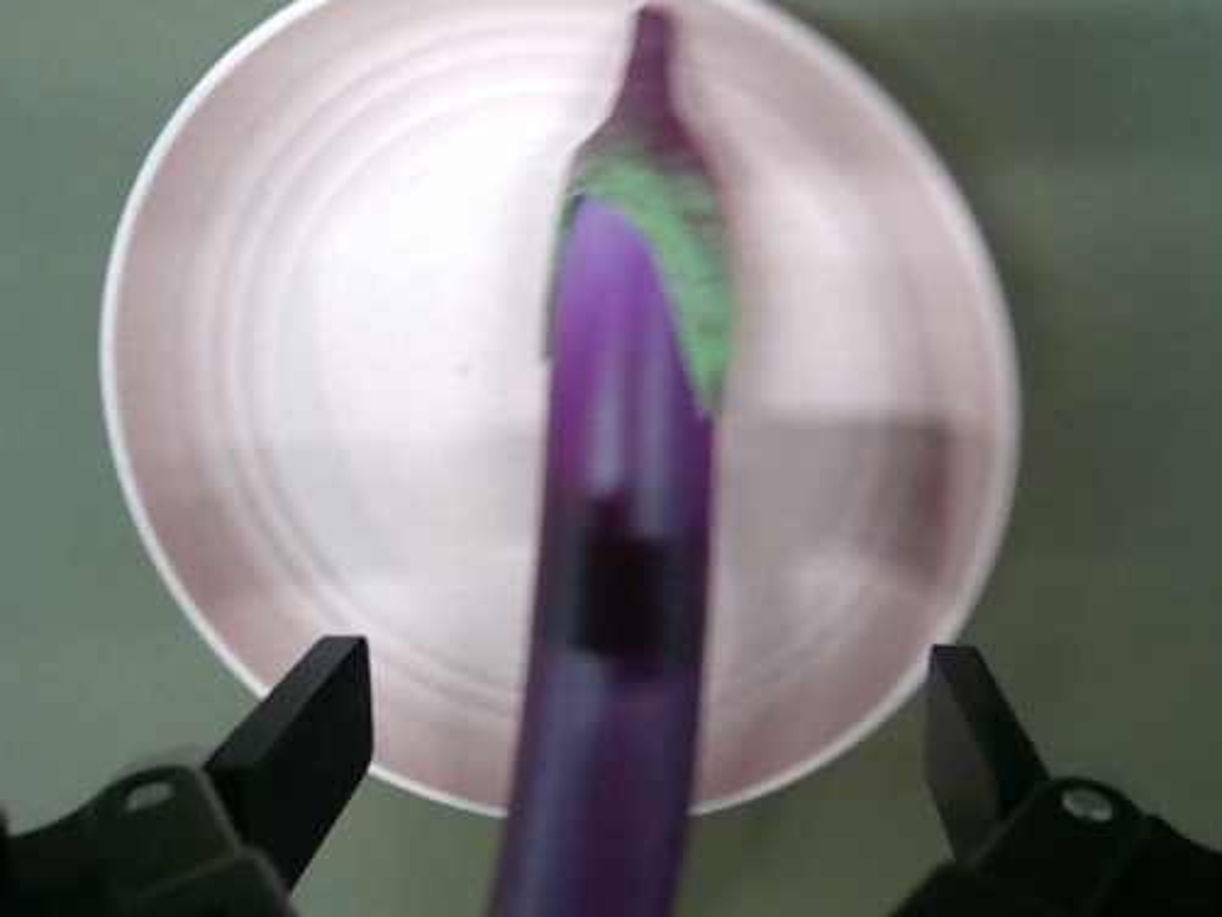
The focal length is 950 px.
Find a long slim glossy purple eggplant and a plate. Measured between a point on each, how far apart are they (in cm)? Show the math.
Long slim glossy purple eggplant: pixel (608, 735), depth ≈ 18.2 cm
Plate: pixel (325, 369), depth ≈ 22.4 cm
Difference in the image plane ≈ 10.0 cm
Depth difference = 22.4 - 18.2 = 4.2 cm
Straight-line distance = √(difference in the image plane² + depth difference²) = √(10.0² + 4.2²) = 10.8 cm
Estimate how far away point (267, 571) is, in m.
0.228
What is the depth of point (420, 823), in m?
0.261
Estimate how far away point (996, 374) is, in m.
0.187
